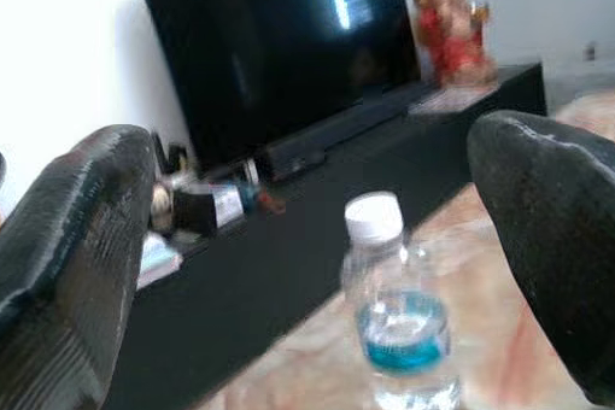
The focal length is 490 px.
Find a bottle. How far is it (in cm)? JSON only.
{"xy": [402, 323], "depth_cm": 26.1}
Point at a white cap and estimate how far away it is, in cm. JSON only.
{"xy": [372, 215], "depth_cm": 25.5}
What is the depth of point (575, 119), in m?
0.696
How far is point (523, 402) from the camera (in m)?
0.279
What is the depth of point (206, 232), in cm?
108.4
